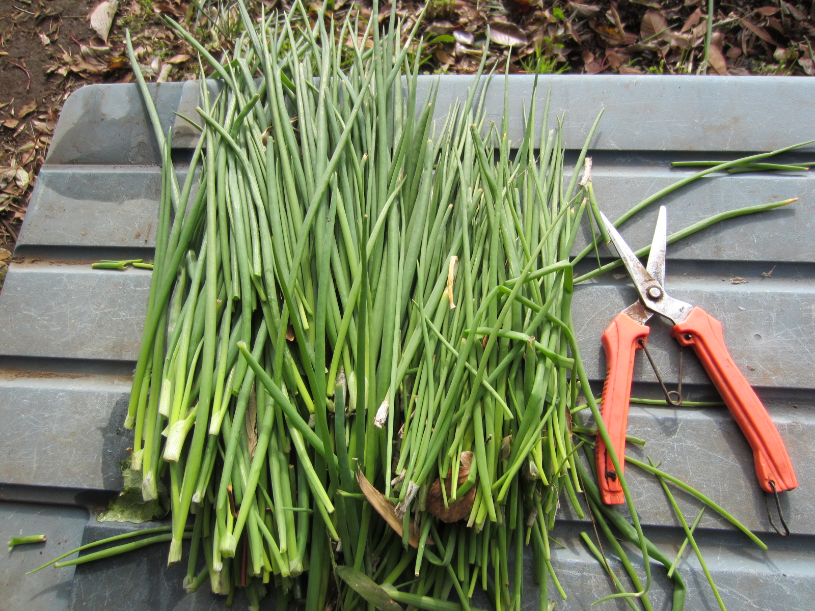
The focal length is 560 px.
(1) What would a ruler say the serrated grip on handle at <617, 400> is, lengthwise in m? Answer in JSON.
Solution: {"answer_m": 0.107}
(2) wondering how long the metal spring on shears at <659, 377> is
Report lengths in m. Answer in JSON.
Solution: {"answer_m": 0.045}
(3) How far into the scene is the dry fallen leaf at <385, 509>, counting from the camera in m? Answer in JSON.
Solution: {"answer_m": 0.261}
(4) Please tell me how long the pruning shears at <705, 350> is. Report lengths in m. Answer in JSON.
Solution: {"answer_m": 0.185}
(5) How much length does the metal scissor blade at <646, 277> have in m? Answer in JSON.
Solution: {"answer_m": 0.079}
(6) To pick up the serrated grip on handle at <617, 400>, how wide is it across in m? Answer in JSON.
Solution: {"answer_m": 0.015}
